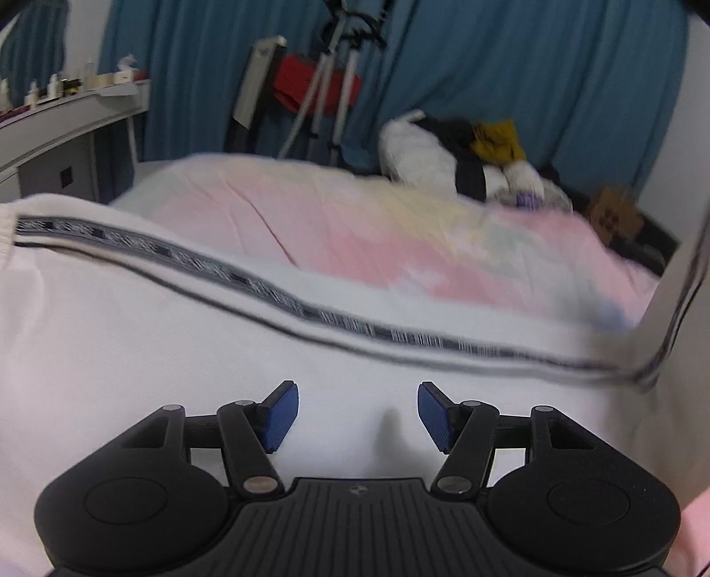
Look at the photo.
Of the spot at (x=432, y=224) and the spot at (x=582, y=147), the shallower in depth is the spot at (x=432, y=224).
In terms of distance to the camera, between the spot at (x=270, y=219) and the spot at (x=493, y=226) the larger belongs to the spot at (x=493, y=226).
The spot at (x=582, y=147) and the spot at (x=432, y=224) sit about 165 centimetres from each other.
Of the spot at (x=317, y=239) and the spot at (x=515, y=274), the camera is farther from the spot at (x=515, y=274).
